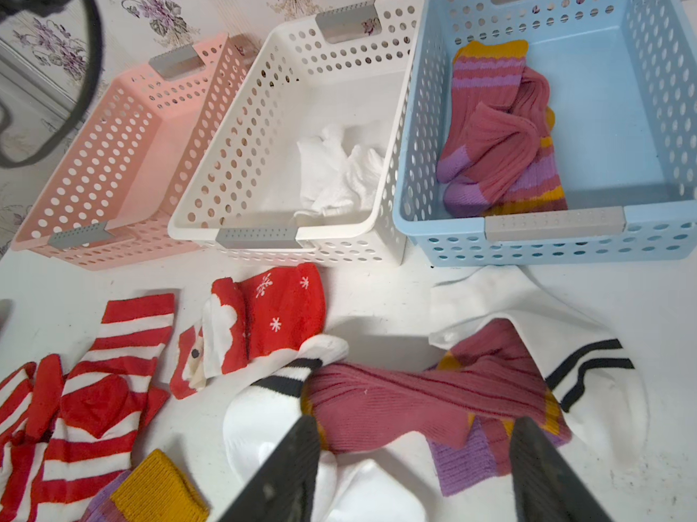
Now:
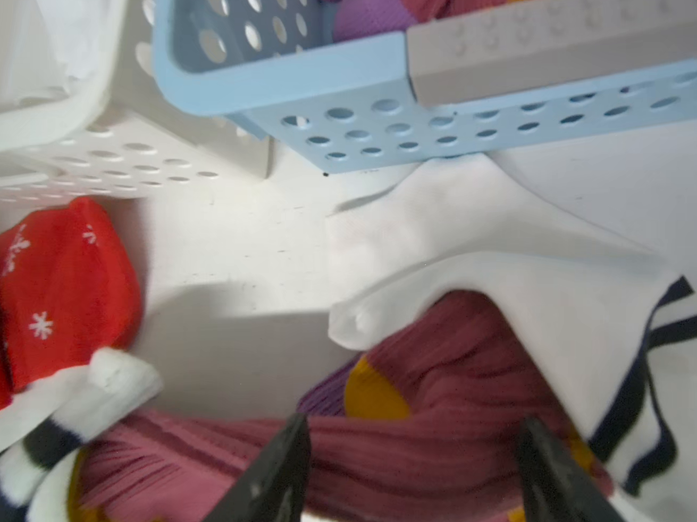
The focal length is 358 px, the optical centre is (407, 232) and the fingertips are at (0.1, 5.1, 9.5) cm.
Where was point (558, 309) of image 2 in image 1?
[539, 331]
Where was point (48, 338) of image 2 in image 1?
[277, 331]
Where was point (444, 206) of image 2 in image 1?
[494, 289]
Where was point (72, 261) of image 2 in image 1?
[293, 294]
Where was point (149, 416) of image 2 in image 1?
[344, 364]
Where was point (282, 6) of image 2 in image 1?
[426, 188]
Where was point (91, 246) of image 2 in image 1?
[302, 288]
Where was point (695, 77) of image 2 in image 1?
[608, 242]
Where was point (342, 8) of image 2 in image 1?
[450, 189]
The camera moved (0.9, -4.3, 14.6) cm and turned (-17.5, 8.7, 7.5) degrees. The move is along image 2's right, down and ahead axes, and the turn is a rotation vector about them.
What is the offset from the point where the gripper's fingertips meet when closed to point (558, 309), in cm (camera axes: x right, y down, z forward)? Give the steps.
Same point in image 1: (539, 331)
Lens distortion: small, but non-square pixels can throw off triangulation
Depth by eye ≈ 9.7 cm
Right of the camera = (x - centre x) * depth / focal length = (558 - 407) * 9.7 / 358 = 4.1 cm
Down from the camera = (y - centre y) * depth / focal length = (309 - 232) * 9.7 / 358 = 2.1 cm
From the fingertips = (right, down, depth) - fingertips = (4.1, 2.1, 9.7) - (0.1, 5.1, 9.5) = (4.0, -3.0, 0.2) cm
Between the fingers? no
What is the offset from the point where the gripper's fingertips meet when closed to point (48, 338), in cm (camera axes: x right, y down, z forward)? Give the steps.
Same point in image 1: (277, 331)
Lens distortion: small
Without the rotation = (277, 331) rotated by (17.5, -8.7, -7.5) degrees = (226, 242)
Shift in x = 226 - 48 = 178 px
Pixels from centre = 226 - 407 = -181 px
Depth = (focal length * move right - pixels from centre * move ahead) / shift = (358 * 0.9 - (-181) * 14.6) / 178 = (322.2 - (-2642.6)) / 178 = 2964.8 / 178 = 16.7 cm
Right of the camera ≈ -16.8 cm
Down from the camera ≈ 4.6 cm
From the fingertips = (right, down, depth) - fingertips = (-16.8, 4.6, 16.7) - (0.1, 5.1, 9.5) = (-16.9, -0.5, 7.2) cm
Between the fingers? no
